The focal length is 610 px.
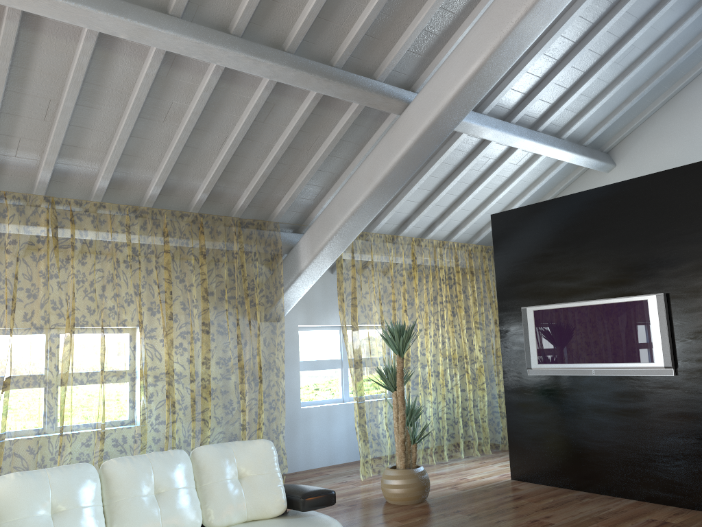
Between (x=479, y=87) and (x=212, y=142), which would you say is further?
(x=212, y=142)

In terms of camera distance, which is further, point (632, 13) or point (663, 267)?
point (632, 13)

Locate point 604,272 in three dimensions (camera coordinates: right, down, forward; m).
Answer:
(2.17, 0.08, 5.21)

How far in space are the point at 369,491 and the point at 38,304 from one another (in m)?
6.63

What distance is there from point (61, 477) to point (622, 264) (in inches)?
172

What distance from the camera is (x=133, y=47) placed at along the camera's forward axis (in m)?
4.01

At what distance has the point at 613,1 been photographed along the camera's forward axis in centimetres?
507

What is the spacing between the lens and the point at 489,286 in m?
21.6

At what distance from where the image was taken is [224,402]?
34.8 ft

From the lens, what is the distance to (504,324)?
6.00 m

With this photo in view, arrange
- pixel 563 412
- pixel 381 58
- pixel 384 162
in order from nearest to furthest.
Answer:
1. pixel 381 58
2. pixel 384 162
3. pixel 563 412

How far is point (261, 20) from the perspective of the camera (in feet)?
13.6

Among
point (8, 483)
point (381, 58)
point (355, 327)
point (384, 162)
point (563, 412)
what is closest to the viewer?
point (8, 483)

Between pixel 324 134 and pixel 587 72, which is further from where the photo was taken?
pixel 587 72

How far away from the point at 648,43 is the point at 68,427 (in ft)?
29.2

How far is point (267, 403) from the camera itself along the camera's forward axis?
36.2 ft

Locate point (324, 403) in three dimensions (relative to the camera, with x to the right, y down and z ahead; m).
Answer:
(-0.31, 1.66, 7.21)

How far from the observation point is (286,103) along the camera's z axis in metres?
4.87

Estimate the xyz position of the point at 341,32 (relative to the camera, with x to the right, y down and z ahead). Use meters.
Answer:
(-0.07, -1.69, 4.44)

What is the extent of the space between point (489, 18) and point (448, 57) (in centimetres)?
43

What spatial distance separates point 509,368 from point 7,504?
4.47m

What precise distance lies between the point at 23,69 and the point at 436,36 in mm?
2951

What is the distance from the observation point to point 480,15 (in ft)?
15.3
